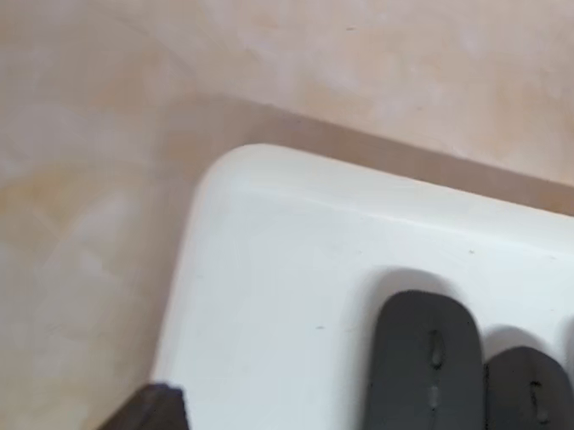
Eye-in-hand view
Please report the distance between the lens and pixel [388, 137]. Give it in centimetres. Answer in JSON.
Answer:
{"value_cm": 30.9}
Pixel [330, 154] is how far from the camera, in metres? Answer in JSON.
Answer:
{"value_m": 0.300}
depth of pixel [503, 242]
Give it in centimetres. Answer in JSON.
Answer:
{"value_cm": 31.0}
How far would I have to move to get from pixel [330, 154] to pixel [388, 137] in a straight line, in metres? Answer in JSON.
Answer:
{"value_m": 0.035}
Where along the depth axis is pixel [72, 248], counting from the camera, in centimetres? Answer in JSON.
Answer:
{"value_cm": 26.7}
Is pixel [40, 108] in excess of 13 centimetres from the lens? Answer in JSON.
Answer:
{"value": true}
